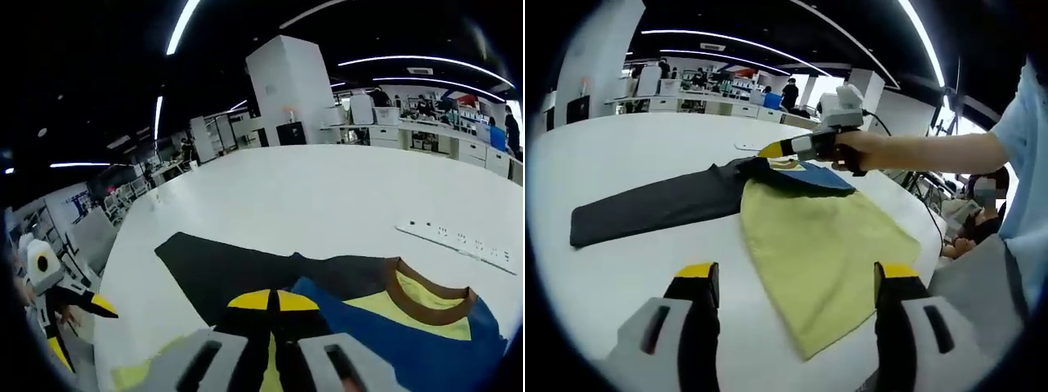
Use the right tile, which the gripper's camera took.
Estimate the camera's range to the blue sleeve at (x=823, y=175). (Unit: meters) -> Around 0.485 meters.
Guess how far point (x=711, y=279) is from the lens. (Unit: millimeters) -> About 83 millimeters from the camera.
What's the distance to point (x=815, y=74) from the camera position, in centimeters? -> Depth: 537.8 centimeters.
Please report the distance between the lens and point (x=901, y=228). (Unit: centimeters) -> 37.1 centimeters, roughly.
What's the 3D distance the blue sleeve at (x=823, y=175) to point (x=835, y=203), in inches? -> 5.3 inches or so.
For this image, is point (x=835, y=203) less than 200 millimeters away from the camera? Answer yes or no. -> no
